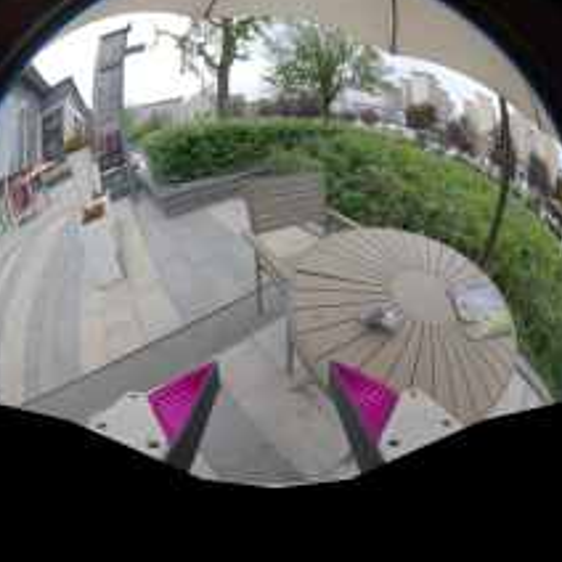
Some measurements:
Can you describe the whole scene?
A round slatted table with a matching chair stands on a paved outdoor area under a pale canopy, with a colourful flat item and a small object on the tabletop. Behind it are a green hedge, trees and tall buildings, and to the left are white planters, a tall sign and a storefront. Two gripper fingers with magenta inner faces reach in from the bottom of the view.
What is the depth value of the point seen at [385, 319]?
About 51 cm.
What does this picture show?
It shows an outdoor seating spot with a round slatted table and a chair beside a green hedge, seen from above a gripper with magenta-faced fingers.
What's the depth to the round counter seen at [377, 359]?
46 cm, roughly.
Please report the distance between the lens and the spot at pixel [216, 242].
The camera is 243 cm from the spot at pixel [216, 242].
